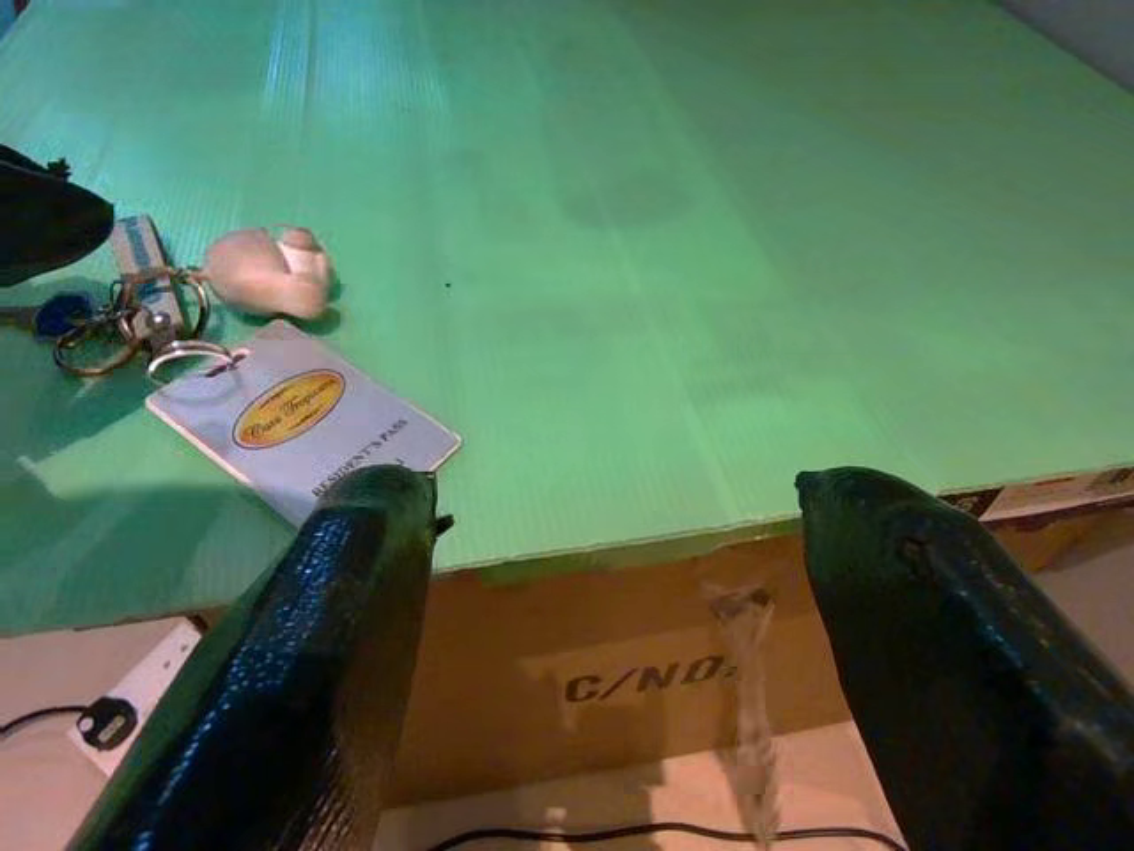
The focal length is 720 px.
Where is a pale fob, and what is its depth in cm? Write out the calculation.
Location: (266, 275)
Opposite edges: (206, 263), (331, 276)
Apparent span = √((331 - 206)² + (276 - 263)²) = 126 px
True span ≈ 3.8 cm
Distance = focal length × true span / apparent span = 720 × 3.8 / 126 = 21.7 cm
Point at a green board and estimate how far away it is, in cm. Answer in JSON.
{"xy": [686, 252], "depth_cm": 26.9}
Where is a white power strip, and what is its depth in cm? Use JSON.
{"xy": [135, 681], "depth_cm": 67.2}
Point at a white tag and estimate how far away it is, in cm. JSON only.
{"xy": [293, 417], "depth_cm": 20.3}
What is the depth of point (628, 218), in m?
0.282
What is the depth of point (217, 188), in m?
0.286
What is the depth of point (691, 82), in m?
0.369
